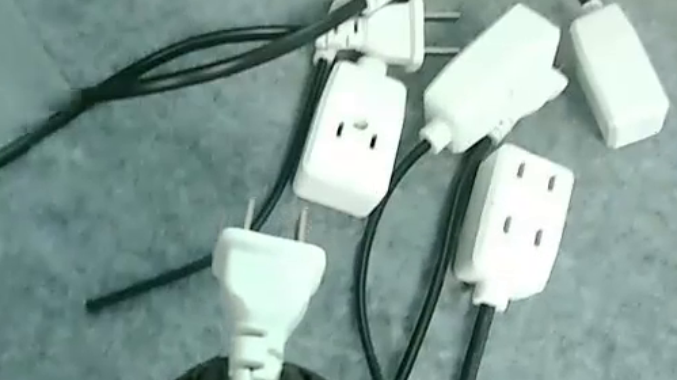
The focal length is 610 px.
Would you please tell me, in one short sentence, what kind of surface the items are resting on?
They are resting on a grey, mottled surface.
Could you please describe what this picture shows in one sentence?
Several white electrical plugs and outlet blocks with black cords are lying together on a grey, mottled surface.
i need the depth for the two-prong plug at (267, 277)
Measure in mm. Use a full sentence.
The camera depth at the two-prong plug at (267, 277) is 135 millimeters.
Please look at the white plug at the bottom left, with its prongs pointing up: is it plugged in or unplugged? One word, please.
Unplugged
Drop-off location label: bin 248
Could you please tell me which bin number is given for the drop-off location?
The drop-off location is bin 248.
